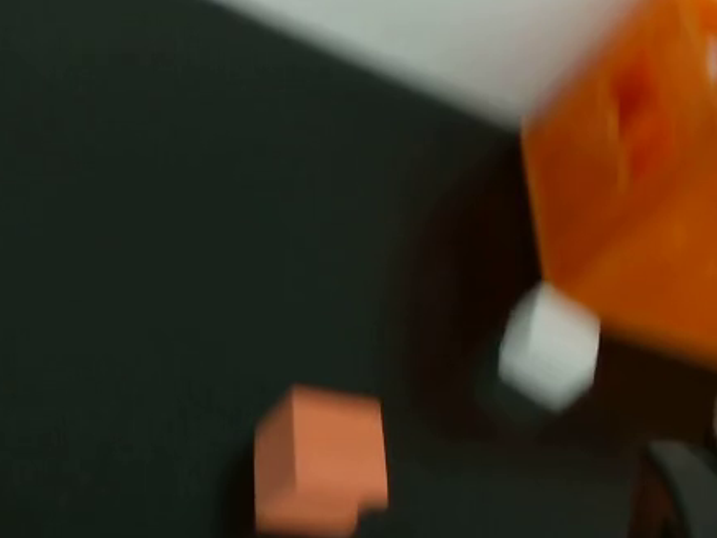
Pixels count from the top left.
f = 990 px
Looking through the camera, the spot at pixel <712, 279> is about 49.0 cm away.
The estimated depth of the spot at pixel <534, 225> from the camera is 54.8 cm.
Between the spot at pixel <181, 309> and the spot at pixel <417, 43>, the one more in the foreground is the spot at pixel <181, 309>.
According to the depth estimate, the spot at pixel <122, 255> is 40.6 cm from the camera.
